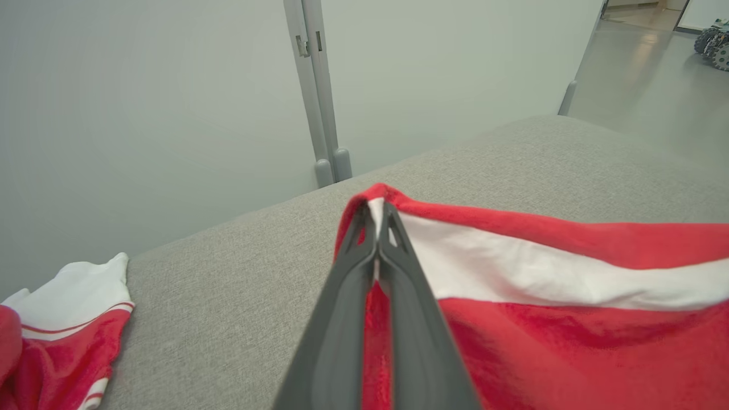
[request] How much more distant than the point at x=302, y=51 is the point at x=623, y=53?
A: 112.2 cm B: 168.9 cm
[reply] B
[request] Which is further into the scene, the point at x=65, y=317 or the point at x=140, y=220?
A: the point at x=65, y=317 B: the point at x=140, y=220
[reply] B
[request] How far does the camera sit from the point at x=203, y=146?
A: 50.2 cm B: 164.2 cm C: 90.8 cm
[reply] A
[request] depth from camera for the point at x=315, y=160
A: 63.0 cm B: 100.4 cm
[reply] A
